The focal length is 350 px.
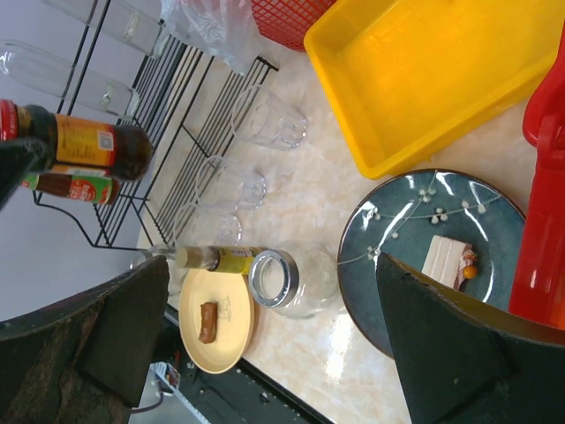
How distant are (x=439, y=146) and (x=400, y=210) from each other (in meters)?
0.083

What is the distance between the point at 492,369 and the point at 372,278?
1.182 feet

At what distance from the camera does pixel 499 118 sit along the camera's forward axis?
36.1cm

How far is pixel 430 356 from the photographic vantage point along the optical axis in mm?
97

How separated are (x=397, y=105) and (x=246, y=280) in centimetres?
33.6

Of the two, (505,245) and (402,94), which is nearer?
(505,245)

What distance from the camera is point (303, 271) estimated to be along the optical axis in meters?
0.404

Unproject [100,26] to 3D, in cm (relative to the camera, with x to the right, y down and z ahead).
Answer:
(-27.5, -28.5, 51.6)

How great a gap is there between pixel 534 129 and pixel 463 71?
0.306m

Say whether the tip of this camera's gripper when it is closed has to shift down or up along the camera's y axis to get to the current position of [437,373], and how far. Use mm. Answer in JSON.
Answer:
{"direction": "down", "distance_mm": 23}

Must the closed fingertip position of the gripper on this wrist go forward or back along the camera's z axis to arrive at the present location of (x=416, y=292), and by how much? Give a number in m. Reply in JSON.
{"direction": "back", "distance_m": 0.042}

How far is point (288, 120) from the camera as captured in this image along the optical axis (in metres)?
0.540

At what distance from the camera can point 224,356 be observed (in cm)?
58.1

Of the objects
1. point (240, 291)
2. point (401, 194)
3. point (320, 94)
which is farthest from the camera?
point (240, 291)

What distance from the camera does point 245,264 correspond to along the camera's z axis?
0.514 m

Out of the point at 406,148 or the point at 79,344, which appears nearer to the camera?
the point at 79,344

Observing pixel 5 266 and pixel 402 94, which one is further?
pixel 5 266

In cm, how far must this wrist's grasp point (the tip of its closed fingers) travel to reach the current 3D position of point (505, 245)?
28.2

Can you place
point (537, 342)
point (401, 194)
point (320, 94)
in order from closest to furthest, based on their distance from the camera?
1. point (537, 342)
2. point (401, 194)
3. point (320, 94)

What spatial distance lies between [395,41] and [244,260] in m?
0.364

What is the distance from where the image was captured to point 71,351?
7.7cm

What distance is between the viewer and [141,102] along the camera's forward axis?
653 millimetres

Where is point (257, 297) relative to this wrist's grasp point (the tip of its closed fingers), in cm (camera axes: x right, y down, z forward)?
(-2.6, 7.9, 26.6)

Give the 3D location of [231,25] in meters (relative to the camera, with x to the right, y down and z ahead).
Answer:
(-0.057, -0.213, 0.386)

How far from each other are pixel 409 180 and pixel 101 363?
14.47 inches

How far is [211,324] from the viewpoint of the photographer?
0.607 meters

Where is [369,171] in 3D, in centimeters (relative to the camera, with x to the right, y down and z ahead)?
(9.7, -4.8, 38.7)
